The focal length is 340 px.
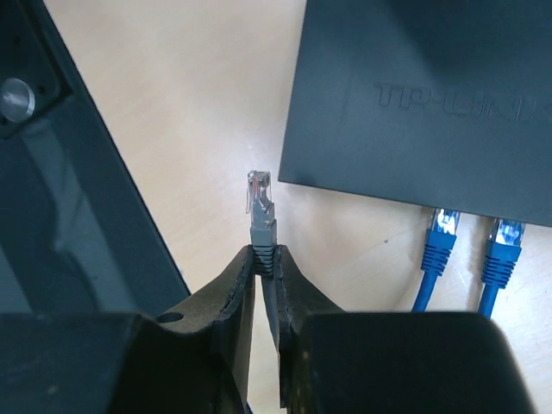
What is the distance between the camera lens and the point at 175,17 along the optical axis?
21.1 centimetres

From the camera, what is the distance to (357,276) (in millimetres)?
192

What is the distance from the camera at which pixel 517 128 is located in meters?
0.14

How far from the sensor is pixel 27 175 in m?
0.25

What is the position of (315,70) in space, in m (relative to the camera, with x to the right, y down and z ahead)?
(0.018, -0.068, 0.165)

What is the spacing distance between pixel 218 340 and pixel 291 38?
180mm

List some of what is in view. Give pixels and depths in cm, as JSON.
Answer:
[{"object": "dark TP-Link switch", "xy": [431, 96], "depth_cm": 15.2}, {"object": "grey plug", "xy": [260, 208], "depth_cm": 13.8}]

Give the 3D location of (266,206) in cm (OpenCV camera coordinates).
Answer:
(-0.4, -0.1, 13.8)

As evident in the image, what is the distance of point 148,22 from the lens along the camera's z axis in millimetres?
216

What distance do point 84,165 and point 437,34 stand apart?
229 mm

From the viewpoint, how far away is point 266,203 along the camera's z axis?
139 millimetres

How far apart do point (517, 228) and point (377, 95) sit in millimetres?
89

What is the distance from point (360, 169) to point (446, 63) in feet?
0.20

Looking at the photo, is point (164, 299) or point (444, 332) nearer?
point (444, 332)

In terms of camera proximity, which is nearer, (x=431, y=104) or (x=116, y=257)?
(x=431, y=104)

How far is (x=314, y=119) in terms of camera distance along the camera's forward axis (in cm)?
16.7

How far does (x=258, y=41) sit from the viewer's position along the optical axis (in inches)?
7.79

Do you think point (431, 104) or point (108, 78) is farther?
point (108, 78)
